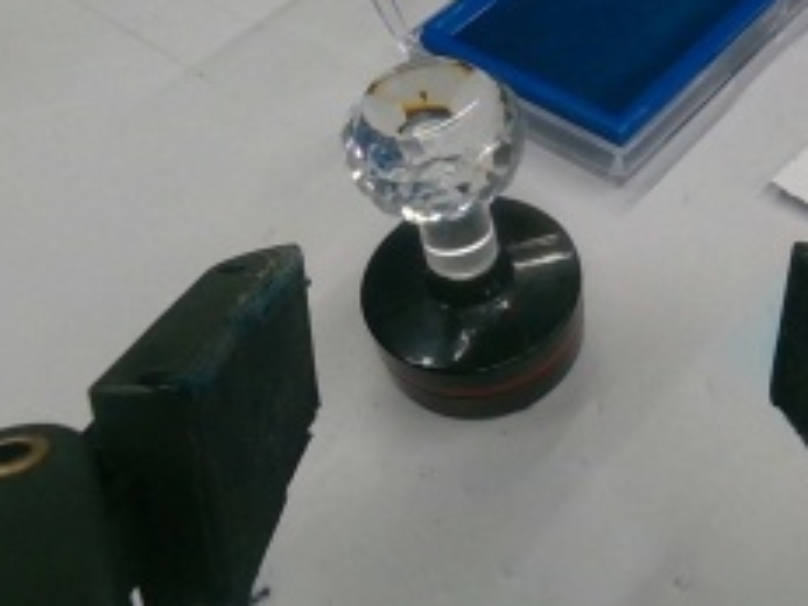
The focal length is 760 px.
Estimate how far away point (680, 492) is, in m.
0.17
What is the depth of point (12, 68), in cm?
28.6
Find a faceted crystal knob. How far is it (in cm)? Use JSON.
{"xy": [431, 134], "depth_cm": 13.5}
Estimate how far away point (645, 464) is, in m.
0.17
